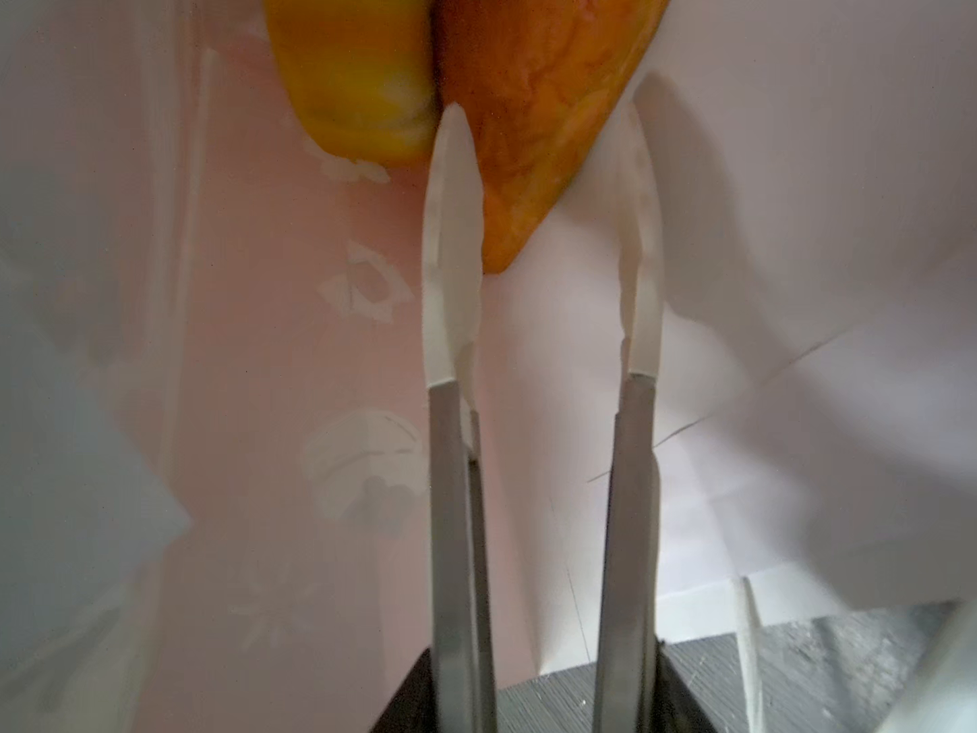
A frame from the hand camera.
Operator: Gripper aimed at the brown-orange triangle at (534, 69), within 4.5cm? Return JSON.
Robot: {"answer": false}
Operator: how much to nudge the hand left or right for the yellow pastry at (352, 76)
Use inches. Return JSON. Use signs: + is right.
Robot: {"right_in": -2.1}
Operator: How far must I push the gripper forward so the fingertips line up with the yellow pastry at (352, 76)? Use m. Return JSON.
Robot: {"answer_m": 0.098}
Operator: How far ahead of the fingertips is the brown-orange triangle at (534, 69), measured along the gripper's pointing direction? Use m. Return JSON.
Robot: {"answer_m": 0.089}
